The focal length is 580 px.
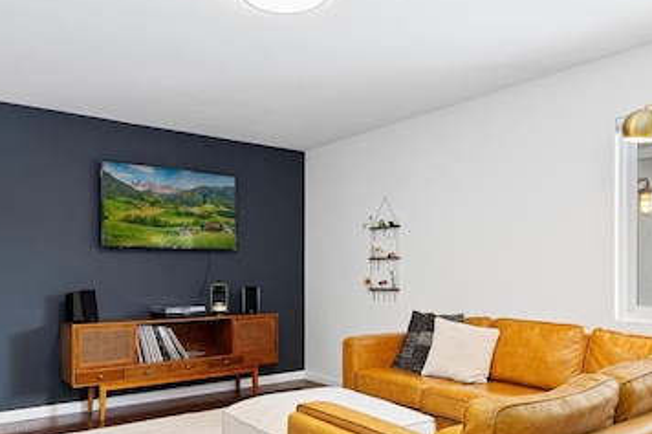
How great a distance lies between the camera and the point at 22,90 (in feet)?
13.6

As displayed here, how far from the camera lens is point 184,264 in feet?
17.3

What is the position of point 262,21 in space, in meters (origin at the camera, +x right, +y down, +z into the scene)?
(-0.32, -0.98, 3.04)

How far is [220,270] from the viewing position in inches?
215

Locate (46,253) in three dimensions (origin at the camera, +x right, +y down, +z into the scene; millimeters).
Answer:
(-2203, 299, 4541)

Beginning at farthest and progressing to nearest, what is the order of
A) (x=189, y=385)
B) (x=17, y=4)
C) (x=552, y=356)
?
(x=189, y=385) → (x=552, y=356) → (x=17, y=4)

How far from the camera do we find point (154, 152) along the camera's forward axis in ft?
17.0

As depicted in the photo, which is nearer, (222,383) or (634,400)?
(634,400)

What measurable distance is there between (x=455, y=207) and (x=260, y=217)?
2.10 metres

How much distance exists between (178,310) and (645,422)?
12.9 feet

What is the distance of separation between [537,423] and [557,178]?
8.65 ft

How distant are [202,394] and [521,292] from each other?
296 centimetres

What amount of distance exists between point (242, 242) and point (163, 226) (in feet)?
2.75

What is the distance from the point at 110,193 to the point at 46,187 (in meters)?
0.48

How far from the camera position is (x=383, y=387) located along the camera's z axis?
12.0 ft

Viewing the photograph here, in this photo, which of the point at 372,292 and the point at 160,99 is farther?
the point at 372,292

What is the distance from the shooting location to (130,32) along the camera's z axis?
3.17 meters

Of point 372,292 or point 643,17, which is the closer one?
point 643,17

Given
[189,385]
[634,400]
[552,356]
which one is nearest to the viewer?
[634,400]

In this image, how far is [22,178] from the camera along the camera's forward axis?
448 cm

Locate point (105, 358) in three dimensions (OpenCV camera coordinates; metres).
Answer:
(-1.67, 1.07, 4.28)

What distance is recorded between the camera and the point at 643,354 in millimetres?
3048

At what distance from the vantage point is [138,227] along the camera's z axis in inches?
195
